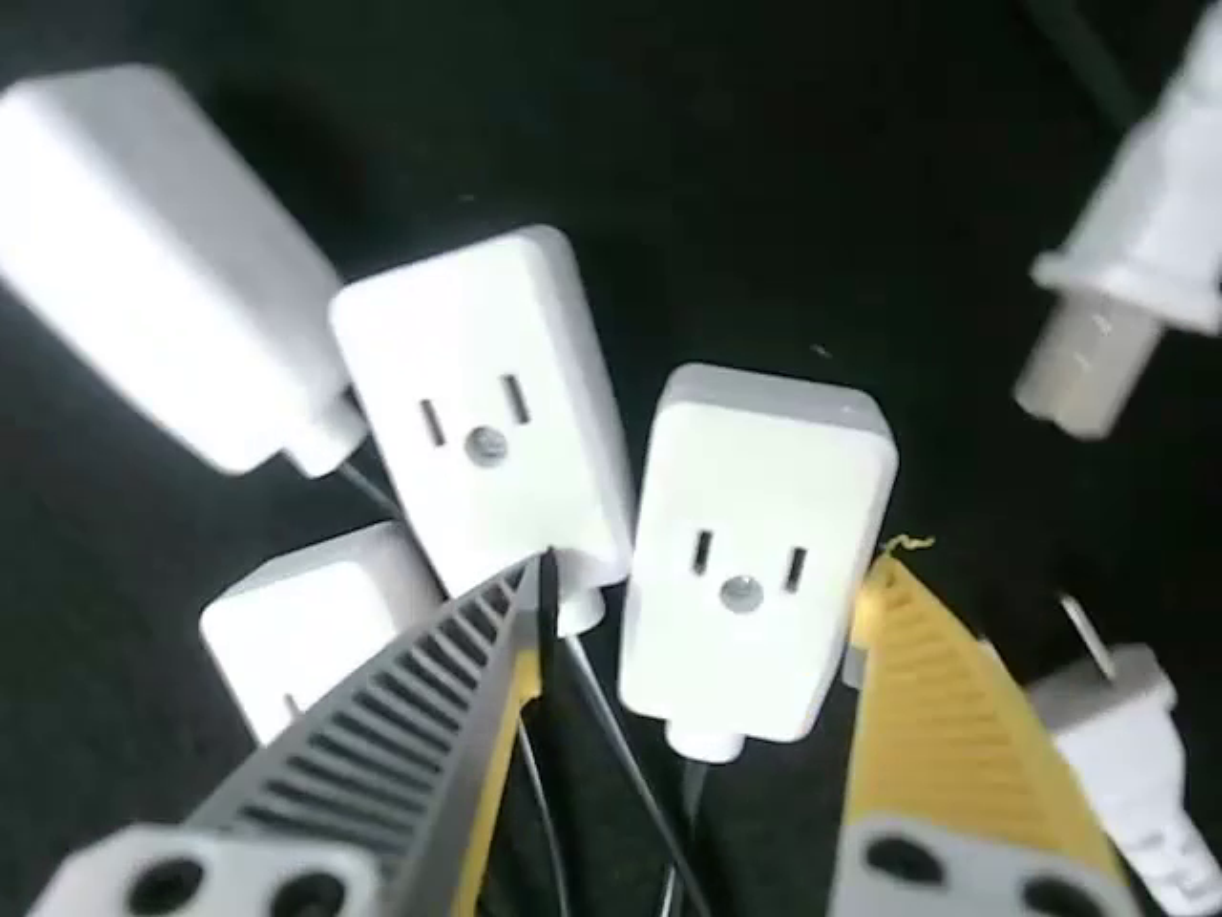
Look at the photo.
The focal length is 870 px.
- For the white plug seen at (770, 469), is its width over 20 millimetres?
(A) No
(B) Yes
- B
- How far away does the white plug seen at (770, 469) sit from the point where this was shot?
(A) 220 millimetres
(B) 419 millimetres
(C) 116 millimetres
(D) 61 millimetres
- C
